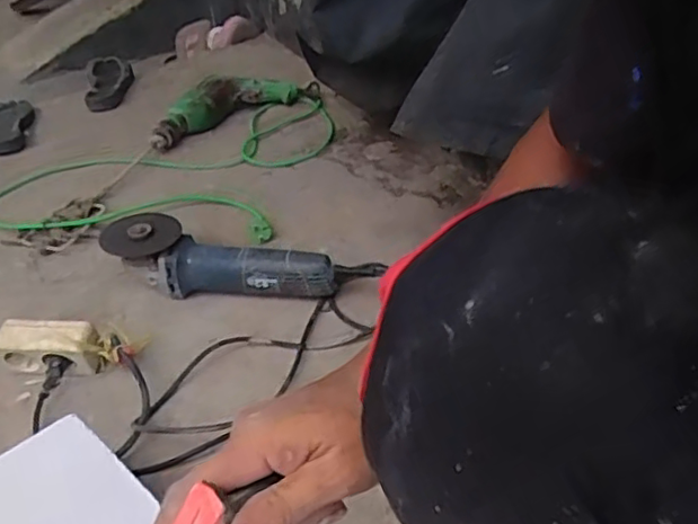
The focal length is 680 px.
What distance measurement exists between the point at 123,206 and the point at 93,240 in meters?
0.08

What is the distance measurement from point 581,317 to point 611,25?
0.685 feet

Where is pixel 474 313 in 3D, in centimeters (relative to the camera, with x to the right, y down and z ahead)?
(3.7, 1.5, 20.0)

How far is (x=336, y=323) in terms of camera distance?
0.81m

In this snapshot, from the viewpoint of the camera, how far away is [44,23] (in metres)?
1.94

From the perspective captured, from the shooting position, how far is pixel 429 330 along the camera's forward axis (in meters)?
0.21

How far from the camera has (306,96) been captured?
4.238 feet

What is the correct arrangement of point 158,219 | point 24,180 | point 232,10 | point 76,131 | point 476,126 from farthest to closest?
point 232,10 > point 76,131 > point 24,180 > point 158,219 > point 476,126

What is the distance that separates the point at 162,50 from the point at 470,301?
175.8 centimetres

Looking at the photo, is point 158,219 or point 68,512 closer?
point 68,512

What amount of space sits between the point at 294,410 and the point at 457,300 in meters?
0.17

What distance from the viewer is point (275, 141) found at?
1.20 m

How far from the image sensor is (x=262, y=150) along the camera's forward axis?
3.816 ft

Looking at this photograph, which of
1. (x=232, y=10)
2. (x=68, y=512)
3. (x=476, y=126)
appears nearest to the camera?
(x=68, y=512)

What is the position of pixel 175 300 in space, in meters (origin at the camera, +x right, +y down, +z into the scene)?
(-0.217, 0.048, 0.854)

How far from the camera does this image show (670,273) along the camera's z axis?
0.19 m

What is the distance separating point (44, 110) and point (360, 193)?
0.70m

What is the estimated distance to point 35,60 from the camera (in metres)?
1.73

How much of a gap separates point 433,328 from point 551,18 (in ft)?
1.75

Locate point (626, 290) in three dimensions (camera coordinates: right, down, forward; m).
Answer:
(0.075, 0.008, 0.184)

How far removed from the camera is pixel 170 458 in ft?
2.19

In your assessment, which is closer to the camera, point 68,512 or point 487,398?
point 487,398

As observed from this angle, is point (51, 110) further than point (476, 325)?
Yes
